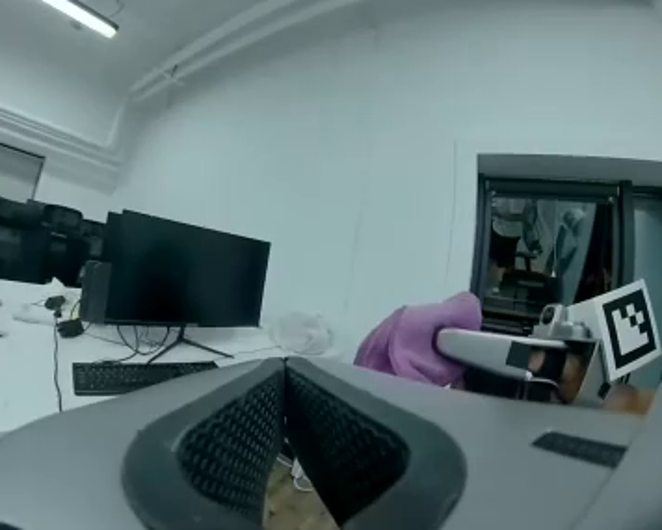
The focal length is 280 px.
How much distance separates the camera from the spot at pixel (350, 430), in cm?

around 8.2 centimetres

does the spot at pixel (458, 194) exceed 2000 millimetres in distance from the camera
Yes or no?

no

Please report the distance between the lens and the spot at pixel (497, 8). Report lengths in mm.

around 1176 millimetres

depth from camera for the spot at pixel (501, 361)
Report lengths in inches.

around 8.3 inches

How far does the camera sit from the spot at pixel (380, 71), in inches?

around 60.3 inches

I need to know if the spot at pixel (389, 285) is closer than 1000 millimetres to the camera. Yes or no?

no

